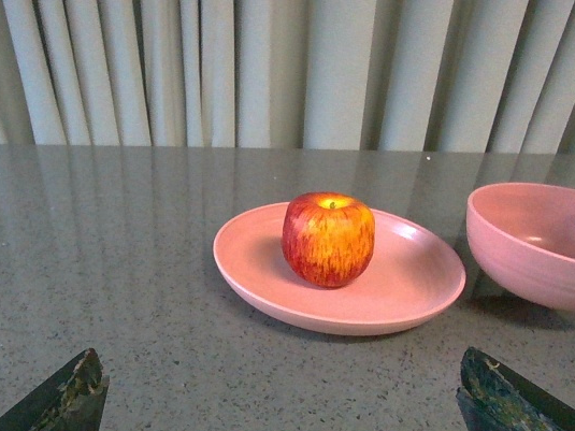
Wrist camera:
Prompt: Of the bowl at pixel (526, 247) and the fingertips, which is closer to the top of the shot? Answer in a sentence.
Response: The bowl at pixel (526, 247) is nearer the top of the shot than the fingertips.

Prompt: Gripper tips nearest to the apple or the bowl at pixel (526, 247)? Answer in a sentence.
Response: Go with the apple.

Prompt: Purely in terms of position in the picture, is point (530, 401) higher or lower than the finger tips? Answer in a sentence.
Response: In the picture, point (530, 401) appears lower than the finger tips.

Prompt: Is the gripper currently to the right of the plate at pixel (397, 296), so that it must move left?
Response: No.

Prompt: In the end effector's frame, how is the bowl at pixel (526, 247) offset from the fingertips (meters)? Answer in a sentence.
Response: The gripper should go 0.175 metres right, 0.056 metres down and 0.160 metres forward.

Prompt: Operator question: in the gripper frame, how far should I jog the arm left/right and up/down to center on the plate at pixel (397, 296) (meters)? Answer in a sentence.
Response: Move 0.116 metres right and 0.116 metres down.

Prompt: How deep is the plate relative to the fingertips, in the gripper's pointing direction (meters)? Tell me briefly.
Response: 0.195 metres from the fingertips.

